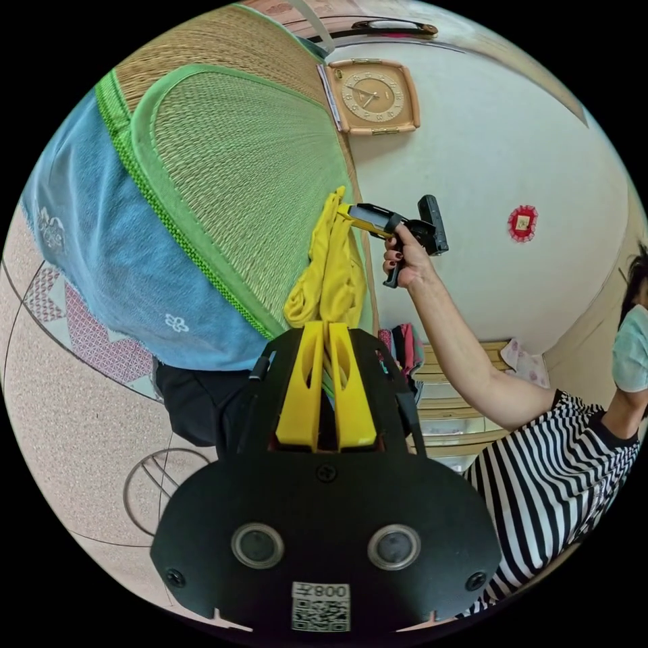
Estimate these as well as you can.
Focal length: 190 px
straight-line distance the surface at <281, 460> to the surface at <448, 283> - 1.565m
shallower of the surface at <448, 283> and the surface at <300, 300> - the surface at <300, 300>
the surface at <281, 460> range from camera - 0.050m
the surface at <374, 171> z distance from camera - 0.729m
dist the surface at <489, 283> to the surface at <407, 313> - 0.768m
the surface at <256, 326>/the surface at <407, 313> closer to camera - the surface at <256, 326>
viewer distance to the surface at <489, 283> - 1.125m
